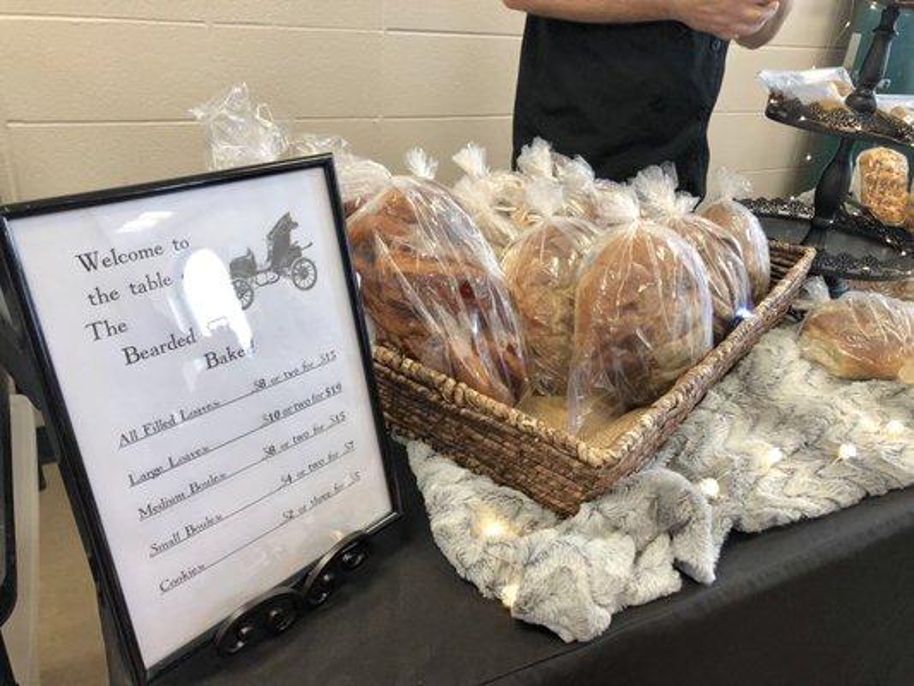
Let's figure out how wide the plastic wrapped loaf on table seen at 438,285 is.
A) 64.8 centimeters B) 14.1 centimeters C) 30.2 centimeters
B)
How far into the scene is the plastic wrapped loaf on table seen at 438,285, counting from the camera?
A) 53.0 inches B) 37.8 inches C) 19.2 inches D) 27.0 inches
B)
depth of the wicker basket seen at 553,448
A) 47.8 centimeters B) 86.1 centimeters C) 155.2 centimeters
B)
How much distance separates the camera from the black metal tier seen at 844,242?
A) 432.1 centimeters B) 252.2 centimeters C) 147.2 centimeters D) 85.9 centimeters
C)
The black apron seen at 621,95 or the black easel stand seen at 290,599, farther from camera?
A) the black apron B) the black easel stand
A)
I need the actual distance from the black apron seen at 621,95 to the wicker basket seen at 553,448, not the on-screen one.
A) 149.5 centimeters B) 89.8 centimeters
B)
